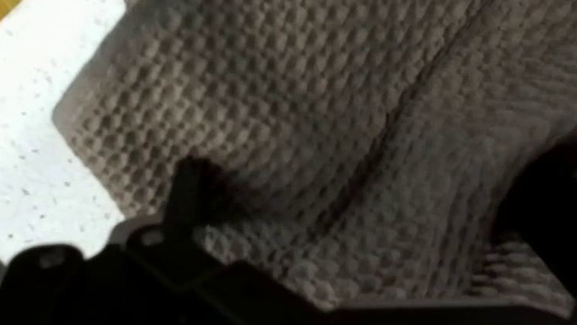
### Distance of point 515,94 from the lens, in meters?
0.152

### Give the depth of point 487,36 relative to the camera. [meters]
0.158

### I'd like the distance from the camera to point 466,13. [meters]
0.158

### distance from camera to point 306,149, in meters?
0.155

### Estimate the distance that separates point 306,149 and point 406,19. [meters]
0.045

### Find the distance between point 188,50 and the camera. [meters]
0.150

### How far into the scene is point 298,51, counting from the camera, in meters?
0.155

